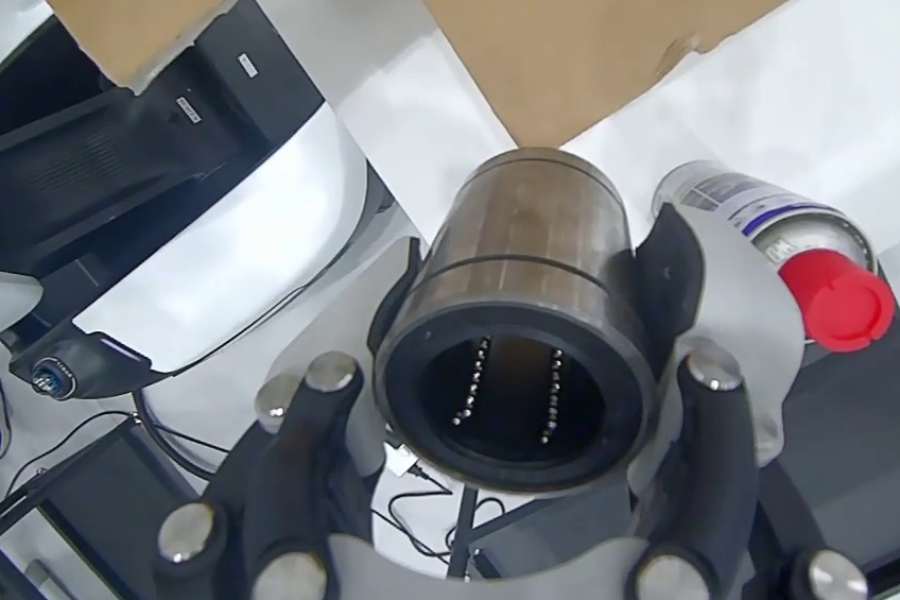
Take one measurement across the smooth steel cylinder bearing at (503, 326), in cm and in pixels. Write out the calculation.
Physical size: about 4.7 cm
Edge pixels: (380, 347), (635, 304)
Size in the image = sqrt((635 - 380)^2 + (347 - 304)^2) = 259 px
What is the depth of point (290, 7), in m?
0.360
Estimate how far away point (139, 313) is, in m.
0.712
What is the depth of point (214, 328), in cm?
74.0
